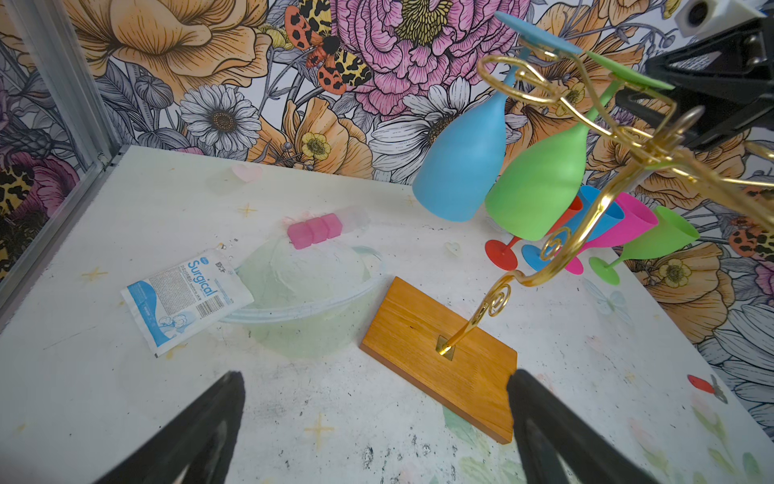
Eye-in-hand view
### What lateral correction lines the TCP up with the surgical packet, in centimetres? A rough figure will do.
Left: 23 centimeters.

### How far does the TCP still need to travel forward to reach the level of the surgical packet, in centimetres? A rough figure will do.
About 21 centimeters.

